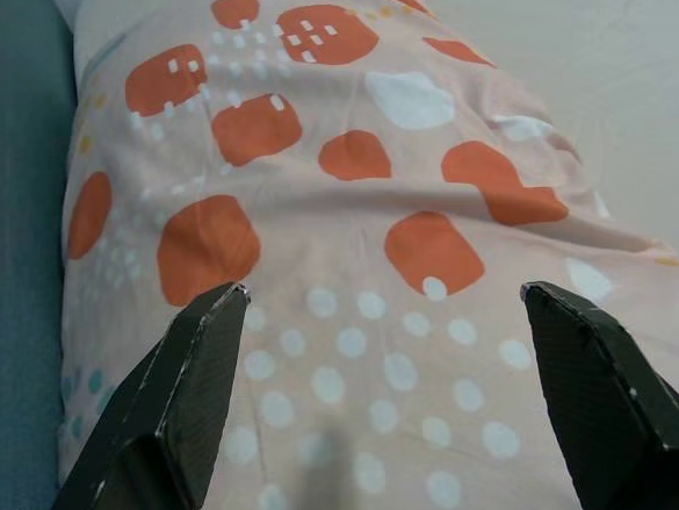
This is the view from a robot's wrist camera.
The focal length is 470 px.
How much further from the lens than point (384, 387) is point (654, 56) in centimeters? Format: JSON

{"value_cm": 28.5}

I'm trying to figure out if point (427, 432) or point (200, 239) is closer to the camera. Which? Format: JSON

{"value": "point (427, 432)"}

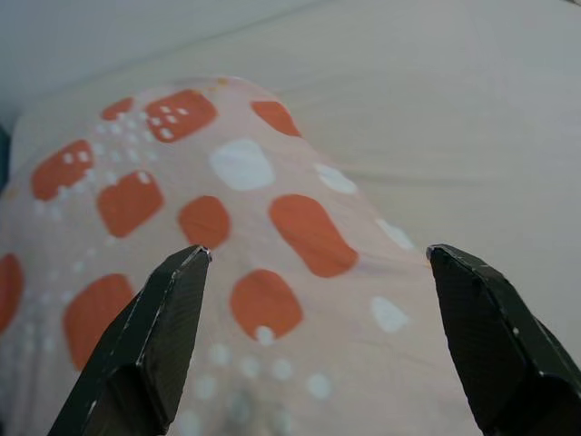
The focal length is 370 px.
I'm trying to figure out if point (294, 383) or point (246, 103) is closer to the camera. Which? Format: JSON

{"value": "point (294, 383)"}

